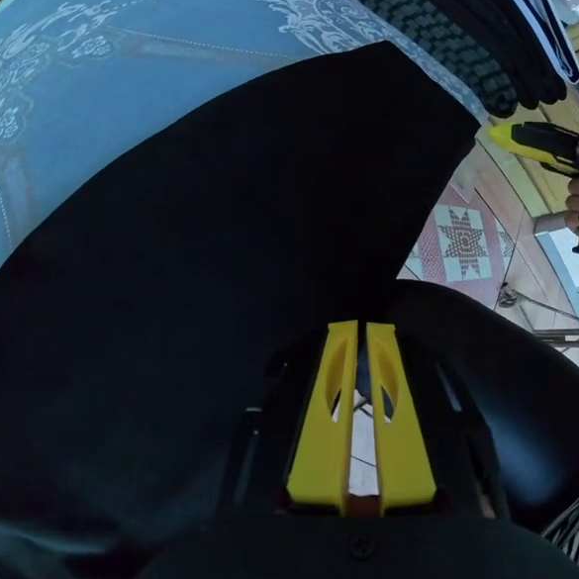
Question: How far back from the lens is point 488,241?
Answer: roughly 1378 mm

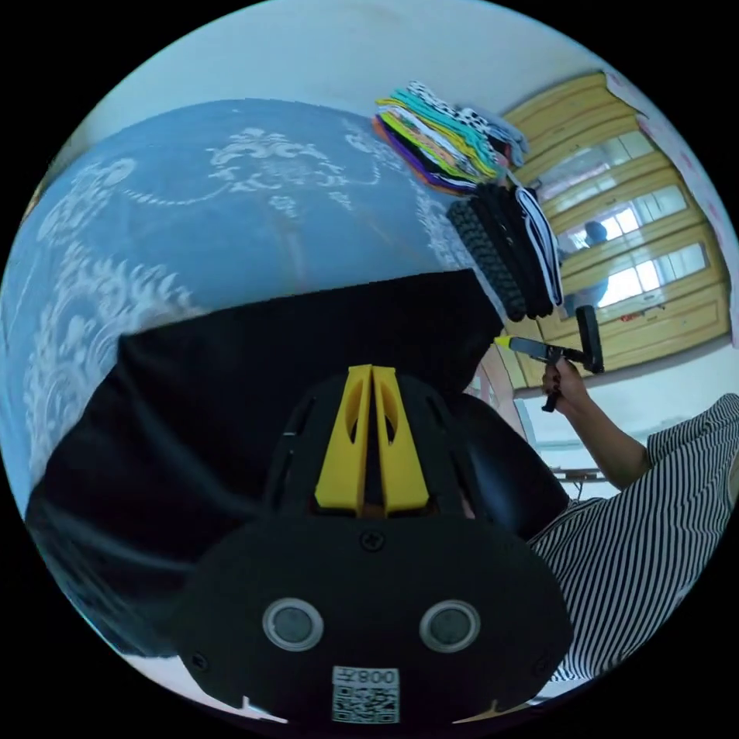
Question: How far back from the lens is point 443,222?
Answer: roughly 667 mm

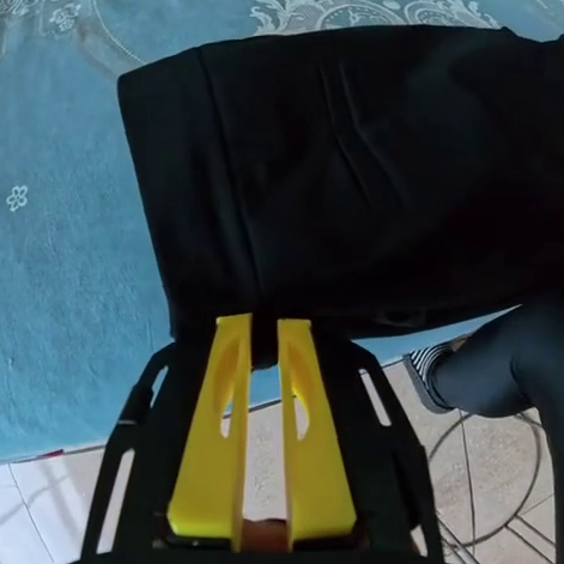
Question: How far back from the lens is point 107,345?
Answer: roughly 291 mm

